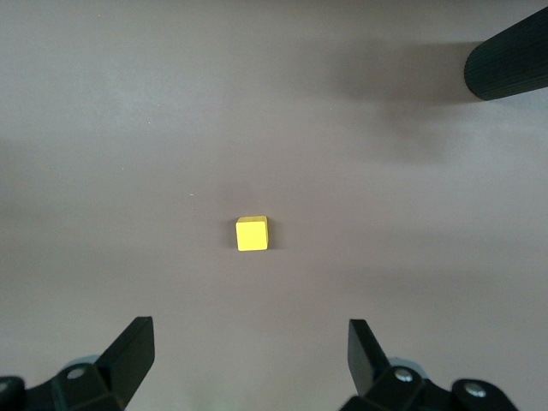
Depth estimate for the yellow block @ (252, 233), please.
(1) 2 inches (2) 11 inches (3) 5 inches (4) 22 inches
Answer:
4
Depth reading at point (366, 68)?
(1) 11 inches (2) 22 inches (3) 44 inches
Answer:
2
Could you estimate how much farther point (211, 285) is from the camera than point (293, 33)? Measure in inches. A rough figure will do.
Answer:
3 inches
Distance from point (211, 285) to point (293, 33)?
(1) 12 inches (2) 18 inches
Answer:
2
